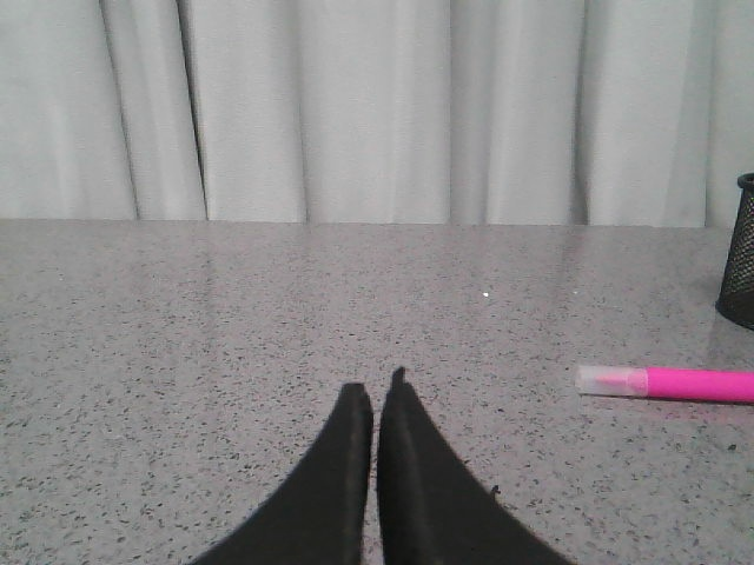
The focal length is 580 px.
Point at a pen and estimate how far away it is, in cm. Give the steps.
Position in the image: (667, 381)
Edge pixels: (664, 399), (665, 367)
Apparent span = sqrt((665 - 664)**2 + (399 - 367)**2) = 32 px
Real span ~ 1.7 cm
Distance from the camera = focal length * real span / apparent span = 580 * 1.7 / 32 = 30.8 cm
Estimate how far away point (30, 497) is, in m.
0.24
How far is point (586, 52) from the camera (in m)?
0.61
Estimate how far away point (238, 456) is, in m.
0.27
